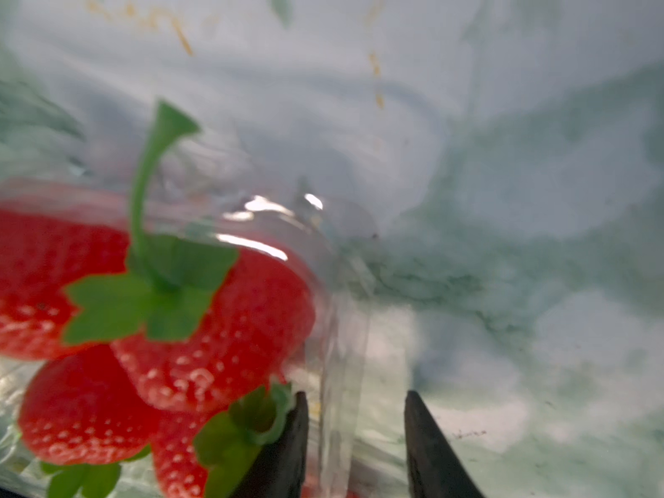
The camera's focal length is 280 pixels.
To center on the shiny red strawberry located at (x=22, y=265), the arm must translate left.
